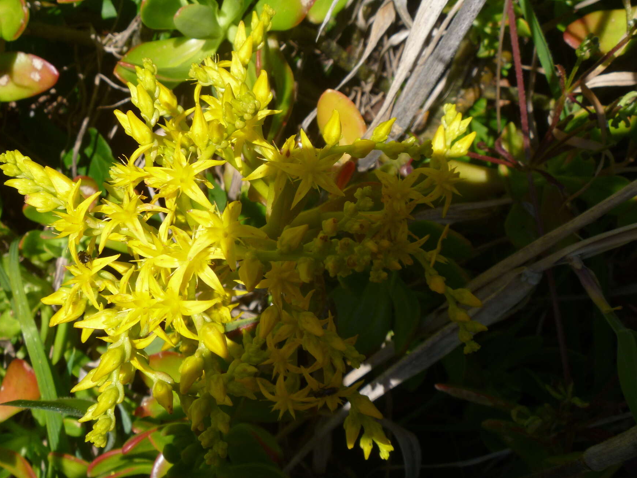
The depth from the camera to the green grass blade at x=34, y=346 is 152 mm.
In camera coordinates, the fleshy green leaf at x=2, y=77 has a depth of 150 mm.
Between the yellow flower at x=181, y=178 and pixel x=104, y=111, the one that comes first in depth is the yellow flower at x=181, y=178.
